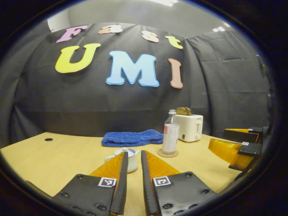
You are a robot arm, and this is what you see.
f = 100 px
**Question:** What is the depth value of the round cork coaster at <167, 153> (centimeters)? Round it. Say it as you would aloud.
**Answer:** thirty-five centimetres

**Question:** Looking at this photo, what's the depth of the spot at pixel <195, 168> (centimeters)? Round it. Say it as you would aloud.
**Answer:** twenty-two centimetres

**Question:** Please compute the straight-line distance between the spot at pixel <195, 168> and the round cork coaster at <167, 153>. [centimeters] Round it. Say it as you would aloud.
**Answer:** fifteen centimetres

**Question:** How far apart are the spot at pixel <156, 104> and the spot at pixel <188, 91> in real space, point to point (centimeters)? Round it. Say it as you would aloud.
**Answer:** thirty-five centimetres

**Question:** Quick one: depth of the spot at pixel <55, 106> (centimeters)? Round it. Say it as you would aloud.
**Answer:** forty-five centimetres

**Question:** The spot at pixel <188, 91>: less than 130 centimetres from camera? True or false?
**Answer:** true

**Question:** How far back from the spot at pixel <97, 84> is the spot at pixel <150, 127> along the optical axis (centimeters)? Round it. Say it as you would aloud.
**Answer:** eleven centimetres

